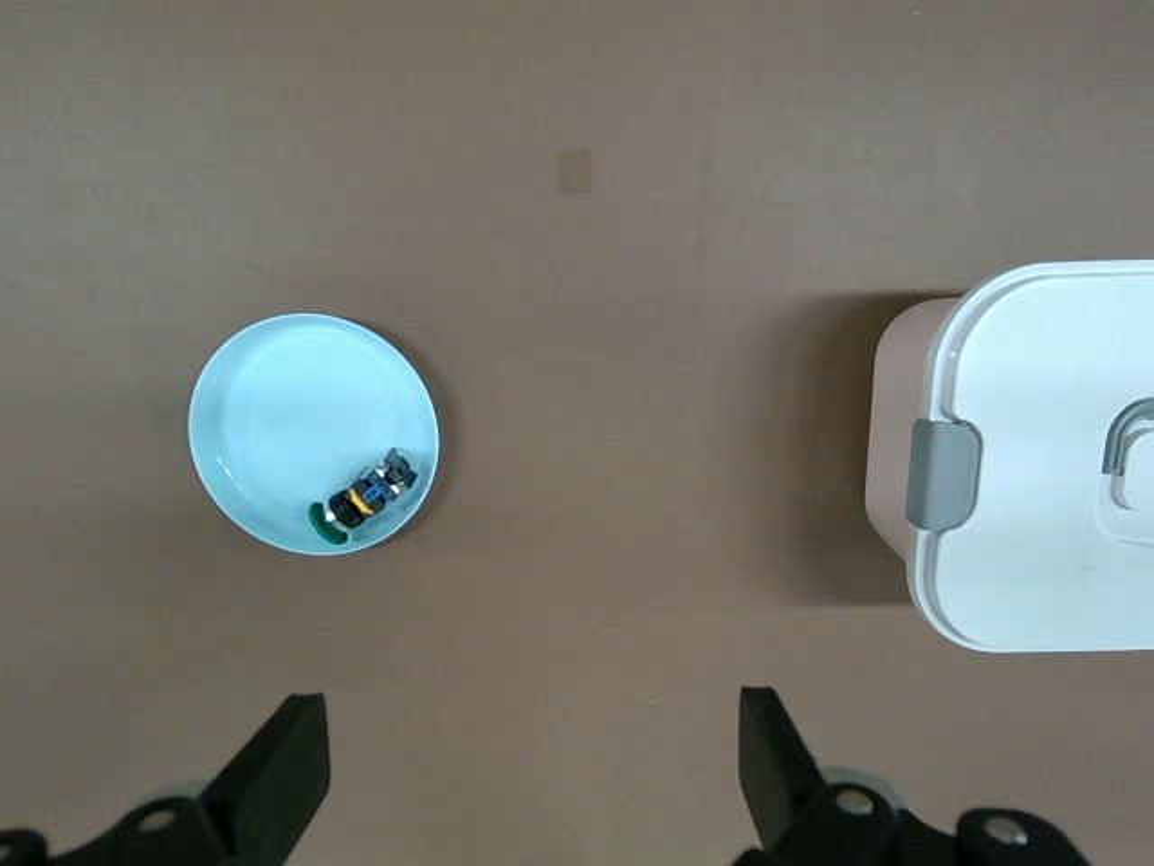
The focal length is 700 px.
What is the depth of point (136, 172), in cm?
49.6
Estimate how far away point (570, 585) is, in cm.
57.2
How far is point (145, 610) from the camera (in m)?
0.565
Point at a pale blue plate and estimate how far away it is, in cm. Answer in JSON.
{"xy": [302, 401], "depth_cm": 53.2}
